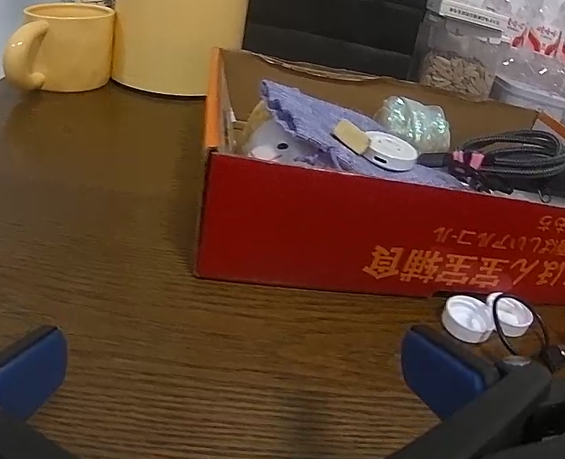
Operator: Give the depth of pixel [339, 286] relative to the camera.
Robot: 0.280 m
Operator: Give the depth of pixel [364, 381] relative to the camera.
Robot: 0.231 m
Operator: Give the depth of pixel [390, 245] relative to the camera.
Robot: 0.266 m
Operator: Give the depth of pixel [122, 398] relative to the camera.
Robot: 0.196 m
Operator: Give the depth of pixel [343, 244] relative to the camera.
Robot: 0.263 m
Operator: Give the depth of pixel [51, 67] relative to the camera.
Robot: 0.458 m
